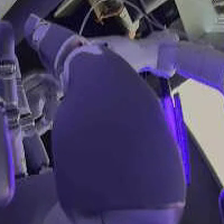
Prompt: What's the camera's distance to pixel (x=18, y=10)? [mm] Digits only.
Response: 271

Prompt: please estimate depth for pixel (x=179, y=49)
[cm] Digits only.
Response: 43.8

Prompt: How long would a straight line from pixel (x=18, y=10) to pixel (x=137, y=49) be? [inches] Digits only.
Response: 12.5

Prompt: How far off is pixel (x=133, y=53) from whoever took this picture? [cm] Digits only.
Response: 39.5

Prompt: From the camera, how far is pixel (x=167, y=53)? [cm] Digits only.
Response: 44.4

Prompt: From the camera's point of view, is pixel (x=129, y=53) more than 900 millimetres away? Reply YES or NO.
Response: NO

